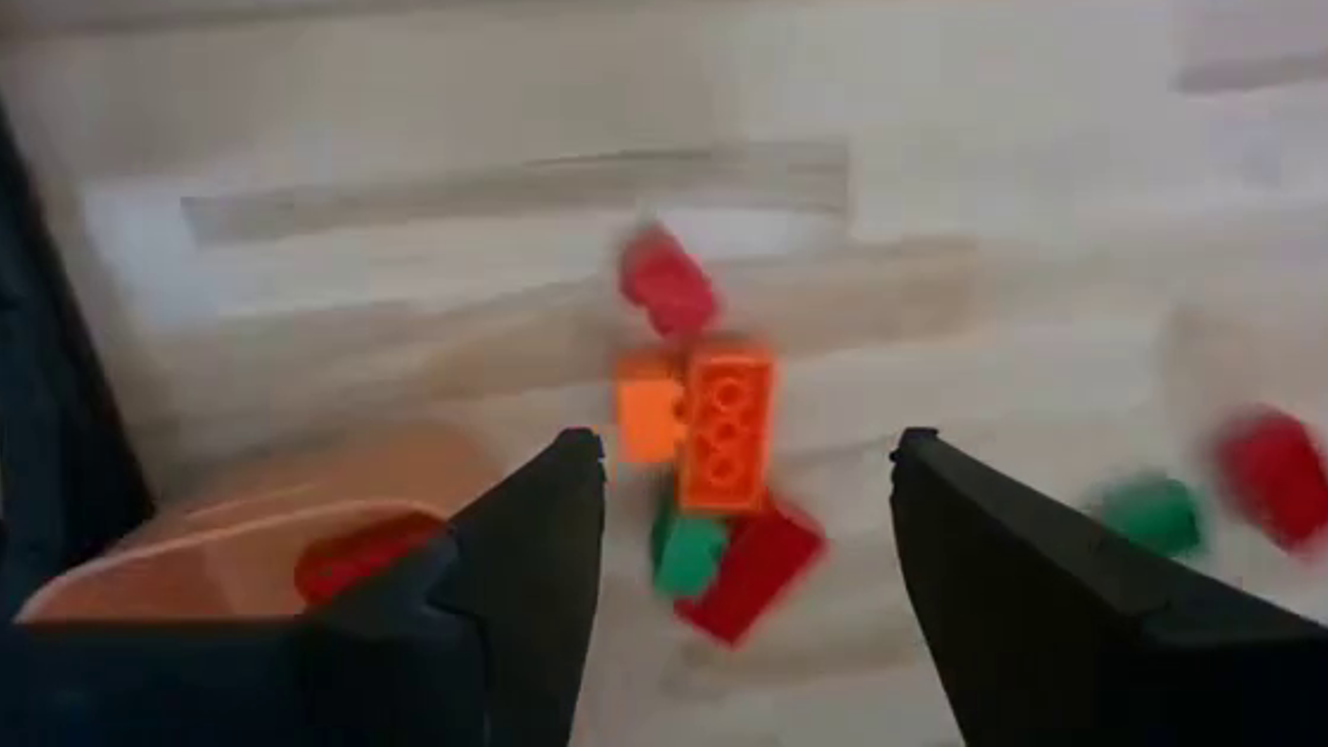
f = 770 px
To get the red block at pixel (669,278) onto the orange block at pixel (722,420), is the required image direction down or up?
down
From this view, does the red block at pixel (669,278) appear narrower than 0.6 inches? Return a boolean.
false
